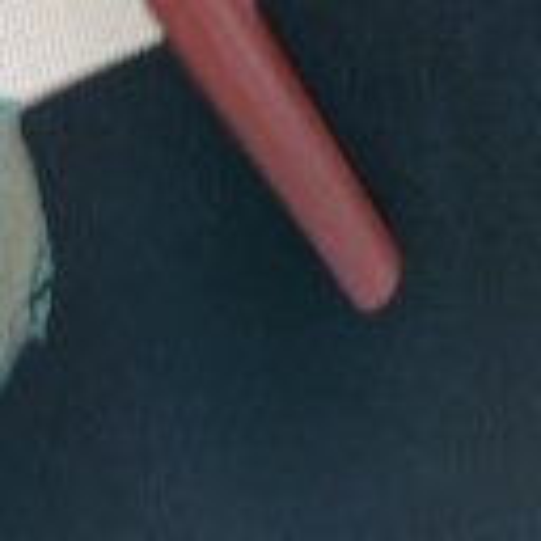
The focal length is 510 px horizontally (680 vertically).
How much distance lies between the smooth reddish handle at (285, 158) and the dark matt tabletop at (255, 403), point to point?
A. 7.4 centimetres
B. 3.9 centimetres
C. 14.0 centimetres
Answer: A. 7.4 centimetres
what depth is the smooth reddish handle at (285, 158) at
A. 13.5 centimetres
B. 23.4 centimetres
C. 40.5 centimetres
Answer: A. 13.5 centimetres
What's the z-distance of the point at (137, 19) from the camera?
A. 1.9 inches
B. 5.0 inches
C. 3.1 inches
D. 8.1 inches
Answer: B. 5.0 inches
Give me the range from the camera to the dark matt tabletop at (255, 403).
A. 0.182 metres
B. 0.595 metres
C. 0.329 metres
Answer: A. 0.182 metres
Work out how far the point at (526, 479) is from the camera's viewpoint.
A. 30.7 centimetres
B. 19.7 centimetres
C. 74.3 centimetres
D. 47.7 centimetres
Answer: B. 19.7 centimetres
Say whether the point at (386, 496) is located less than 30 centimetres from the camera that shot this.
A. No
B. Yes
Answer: B. Yes
